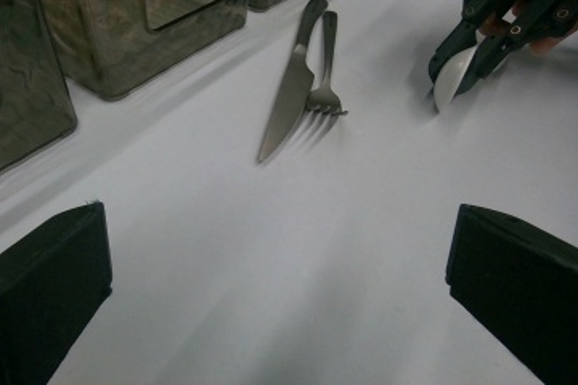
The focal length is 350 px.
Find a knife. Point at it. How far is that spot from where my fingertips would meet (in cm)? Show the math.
Where the fingertips would meet: pixel (277, 215), depth ≈ 11.4 cm
Knife: pixel (297, 77), depth ≈ 24.9 cm
Forward = object depth - fingertip depth = 24.9 - 11.4 = 13.5 cm
Right of the fingertips ≈ 2.6 cm
Down from the fingertips ≈ -9.0 cm
Distance = sqrt(forward^2 + right^2 + down^2) = sqrt(13.5^2 + 2.6^2 + (-9.0)^2) = 16.4 cm
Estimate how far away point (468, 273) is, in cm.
7.8
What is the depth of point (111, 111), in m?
0.211
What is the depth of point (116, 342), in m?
0.129
